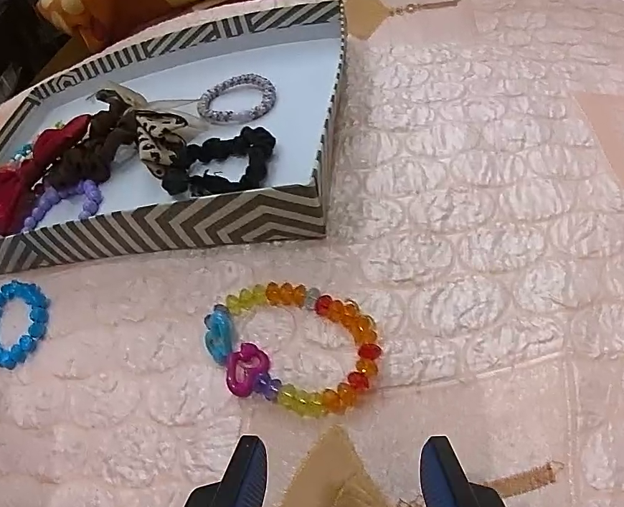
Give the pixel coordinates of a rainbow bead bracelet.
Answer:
(297,351)

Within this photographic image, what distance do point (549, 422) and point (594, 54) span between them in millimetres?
313

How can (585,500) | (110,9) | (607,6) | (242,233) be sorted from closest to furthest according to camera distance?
(585,500) → (242,233) → (607,6) → (110,9)

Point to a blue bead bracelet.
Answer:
(16, 324)

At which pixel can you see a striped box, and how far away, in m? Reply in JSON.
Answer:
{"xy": [131, 239], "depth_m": 0.225}

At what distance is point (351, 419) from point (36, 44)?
0.928 m

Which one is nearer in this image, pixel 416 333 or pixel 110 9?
pixel 416 333

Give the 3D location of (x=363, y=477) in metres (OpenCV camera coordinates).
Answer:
(0.019, 0.082, 0.147)

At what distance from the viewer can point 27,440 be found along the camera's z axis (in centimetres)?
18.2

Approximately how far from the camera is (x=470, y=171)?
0.229 m

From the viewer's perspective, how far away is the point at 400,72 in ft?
0.989

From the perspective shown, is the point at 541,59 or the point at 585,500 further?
the point at 541,59

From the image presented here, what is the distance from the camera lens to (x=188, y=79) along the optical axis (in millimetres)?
354

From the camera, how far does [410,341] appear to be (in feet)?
0.582

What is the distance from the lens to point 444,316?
181 mm

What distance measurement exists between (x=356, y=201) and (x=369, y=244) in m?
0.030

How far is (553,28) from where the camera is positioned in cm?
31.3

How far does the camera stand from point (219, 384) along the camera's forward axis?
0.182 meters

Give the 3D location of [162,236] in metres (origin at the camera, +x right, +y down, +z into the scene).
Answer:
(-0.077, -0.011, 0.221)

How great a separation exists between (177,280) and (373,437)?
5.01 inches
